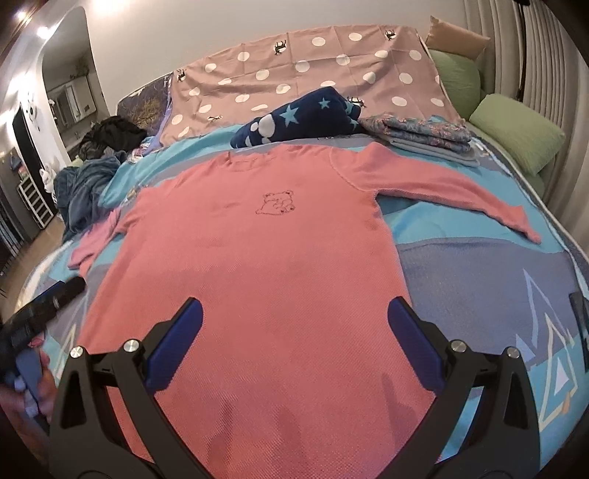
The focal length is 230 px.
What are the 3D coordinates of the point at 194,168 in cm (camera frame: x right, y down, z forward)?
(-20.6, -13.6, 42.1)

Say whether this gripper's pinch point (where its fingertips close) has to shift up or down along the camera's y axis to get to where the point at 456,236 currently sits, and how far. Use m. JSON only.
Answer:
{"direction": "up", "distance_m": 0.034}

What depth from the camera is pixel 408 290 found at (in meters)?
0.175

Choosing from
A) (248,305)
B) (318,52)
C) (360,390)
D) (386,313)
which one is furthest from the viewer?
(318,52)

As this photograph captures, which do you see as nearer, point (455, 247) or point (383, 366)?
point (383, 366)

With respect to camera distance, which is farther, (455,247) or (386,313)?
(455,247)

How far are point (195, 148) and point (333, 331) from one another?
2.426ft

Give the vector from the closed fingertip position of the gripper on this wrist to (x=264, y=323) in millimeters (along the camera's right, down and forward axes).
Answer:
(-25, 35, 42)

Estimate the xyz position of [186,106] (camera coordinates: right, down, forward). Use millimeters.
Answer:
(-575, -677, 968)

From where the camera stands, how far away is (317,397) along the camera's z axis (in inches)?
4.80

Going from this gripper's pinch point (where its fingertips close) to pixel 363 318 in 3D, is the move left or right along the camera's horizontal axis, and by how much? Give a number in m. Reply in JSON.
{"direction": "right", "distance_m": 0.051}

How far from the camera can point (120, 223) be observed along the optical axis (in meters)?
0.332

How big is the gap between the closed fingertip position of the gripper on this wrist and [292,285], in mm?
67

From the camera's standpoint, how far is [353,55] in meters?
0.822

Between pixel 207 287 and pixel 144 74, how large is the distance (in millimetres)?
1659

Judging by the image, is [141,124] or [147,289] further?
[141,124]

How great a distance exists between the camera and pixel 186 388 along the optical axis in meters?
0.132

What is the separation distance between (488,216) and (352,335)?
0.862 feet

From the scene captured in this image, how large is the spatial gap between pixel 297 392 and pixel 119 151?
1.264 m

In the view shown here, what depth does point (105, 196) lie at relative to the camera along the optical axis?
2.178 ft

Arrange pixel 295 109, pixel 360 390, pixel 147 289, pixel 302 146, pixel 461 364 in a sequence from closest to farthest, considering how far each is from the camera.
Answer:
pixel 461 364 → pixel 360 390 → pixel 147 289 → pixel 302 146 → pixel 295 109

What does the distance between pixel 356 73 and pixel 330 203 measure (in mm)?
923

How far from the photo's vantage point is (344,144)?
411 millimetres

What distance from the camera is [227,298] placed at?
0.195 metres

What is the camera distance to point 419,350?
7.1 centimetres

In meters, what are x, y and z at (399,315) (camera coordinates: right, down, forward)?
(0.049, 0.038, 0.094)

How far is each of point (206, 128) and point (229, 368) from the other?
0.910 m
